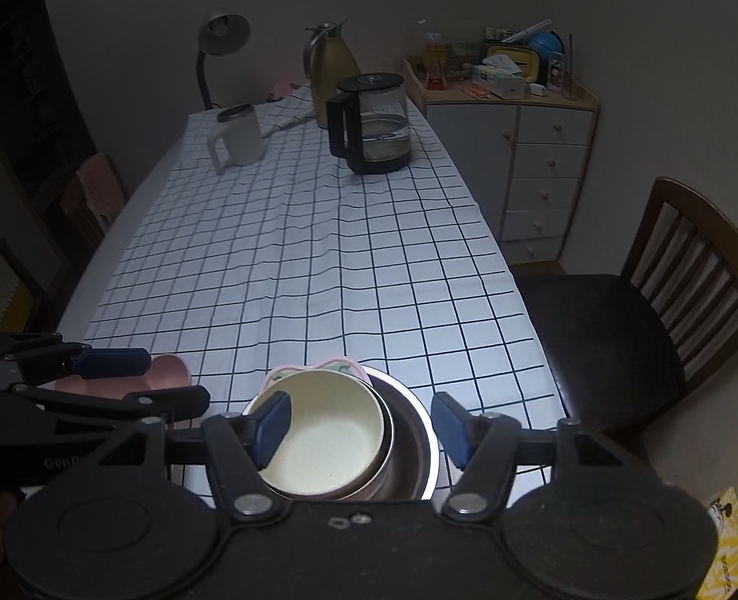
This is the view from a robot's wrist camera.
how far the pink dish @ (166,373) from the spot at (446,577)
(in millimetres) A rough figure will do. roughly 403 mm
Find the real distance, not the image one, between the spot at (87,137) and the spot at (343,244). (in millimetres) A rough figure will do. Roughly 1426 mm.
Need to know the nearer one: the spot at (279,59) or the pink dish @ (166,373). It looks like the pink dish @ (166,373) is nearer.
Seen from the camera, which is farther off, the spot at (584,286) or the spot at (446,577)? The spot at (584,286) is the more distant one.
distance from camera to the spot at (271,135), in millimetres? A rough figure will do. About 883 mm.
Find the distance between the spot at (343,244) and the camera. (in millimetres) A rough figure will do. 546 mm from the camera.
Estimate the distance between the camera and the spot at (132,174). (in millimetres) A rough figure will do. The depth is 1242 mm.
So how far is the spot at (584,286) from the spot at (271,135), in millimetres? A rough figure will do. Approximately 922 mm.
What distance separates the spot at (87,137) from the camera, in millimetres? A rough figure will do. It's roughly 1098 mm from the lens.
